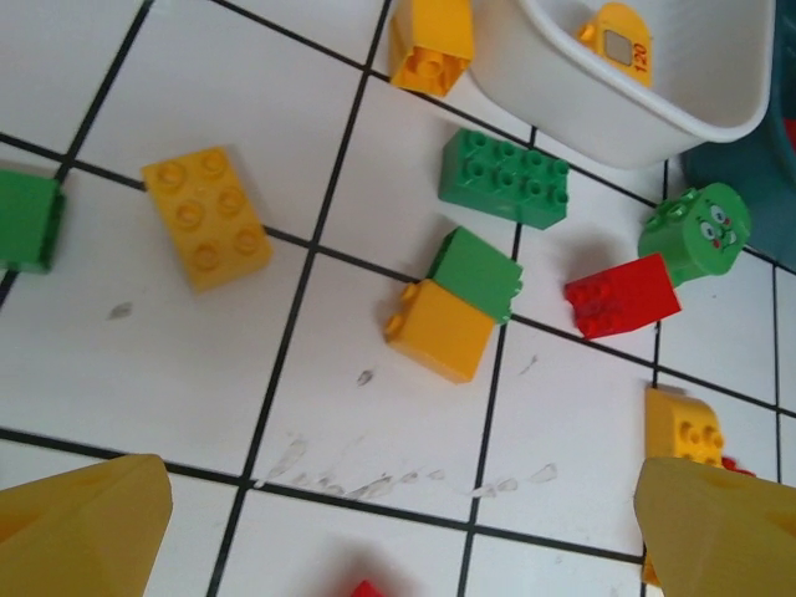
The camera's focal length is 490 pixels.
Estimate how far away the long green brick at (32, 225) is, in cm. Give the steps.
True size: about 3.3 cm
Opposite edges: (32, 175), (32, 271)
Size in the image = 271 - 175 = 96 px
Depth = focal length * true size / size in the image = 490 * 3.3 / 96 = 16.8 cm
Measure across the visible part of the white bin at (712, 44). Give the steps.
True size: about 15.1 cm
Opposite edges: (478, 83), (769, 83)
Size in the image = 769 - 478 = 291 px
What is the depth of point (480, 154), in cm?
23.6
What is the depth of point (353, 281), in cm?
22.0
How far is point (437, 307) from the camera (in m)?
0.215
